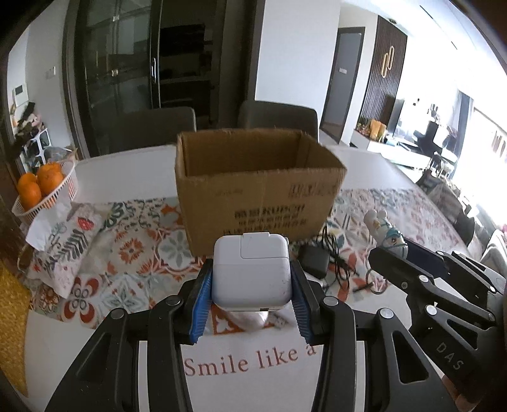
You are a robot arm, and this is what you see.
Query: What's the camera's distance to the white square power adapter?
(A) 183 mm
(B) 101 mm
Result: B
Query: What's the camera's distance to the open cardboard box?
(A) 229 mm
(B) 419 mm
Result: A
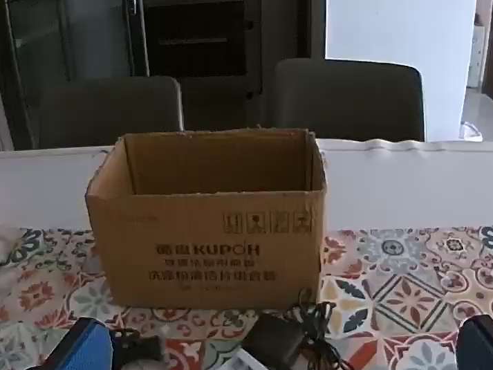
Query: What's the camera's distance to the open cardboard box?
(A) 388 mm
(B) 695 mm
Result: A
